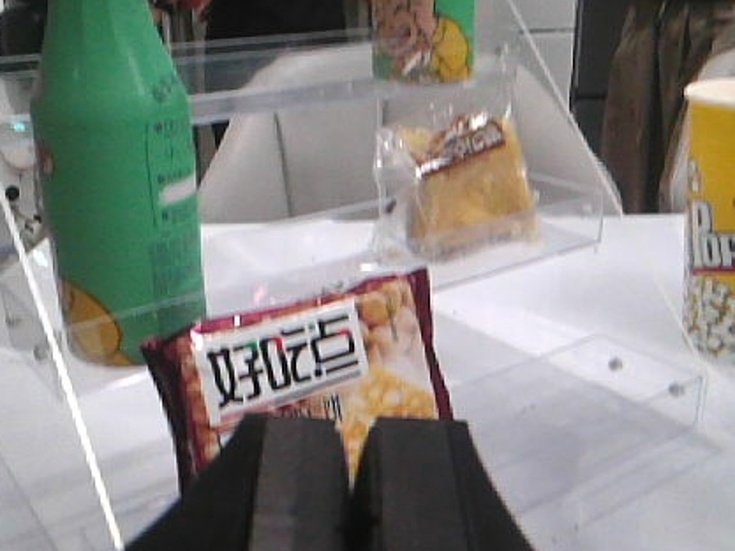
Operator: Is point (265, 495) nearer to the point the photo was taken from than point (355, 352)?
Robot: Yes.
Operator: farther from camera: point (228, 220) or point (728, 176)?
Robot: Point (228, 220).
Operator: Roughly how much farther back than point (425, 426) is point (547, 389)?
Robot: 0.46 meters.
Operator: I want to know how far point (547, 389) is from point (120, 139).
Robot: 0.34 meters.
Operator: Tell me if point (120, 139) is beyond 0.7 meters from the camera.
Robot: No.
